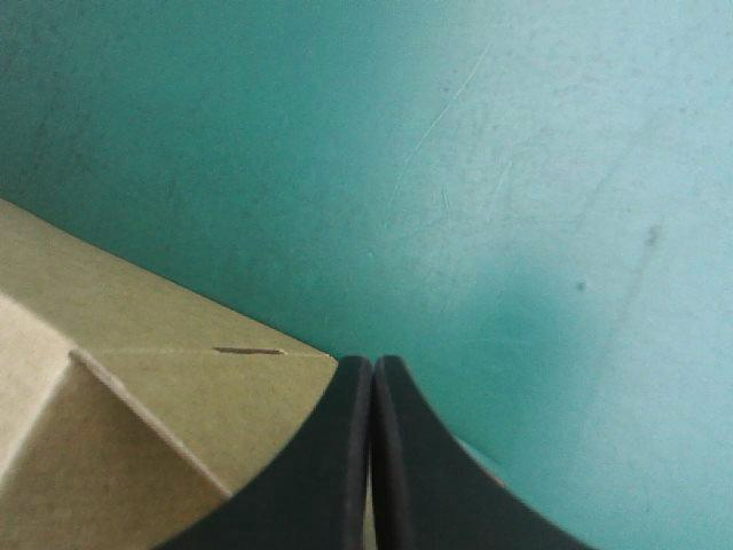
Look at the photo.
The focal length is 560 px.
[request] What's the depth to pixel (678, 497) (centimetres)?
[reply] 25.2 centimetres
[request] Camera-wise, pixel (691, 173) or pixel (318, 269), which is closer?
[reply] Pixel (691, 173)
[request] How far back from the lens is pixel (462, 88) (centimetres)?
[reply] 27.8 centimetres
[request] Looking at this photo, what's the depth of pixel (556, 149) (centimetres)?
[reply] 26.6 centimetres
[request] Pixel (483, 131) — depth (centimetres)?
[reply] 27.5 centimetres
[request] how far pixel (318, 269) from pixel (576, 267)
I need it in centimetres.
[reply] 12.7 centimetres
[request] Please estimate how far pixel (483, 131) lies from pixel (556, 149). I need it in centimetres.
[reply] 3.5 centimetres
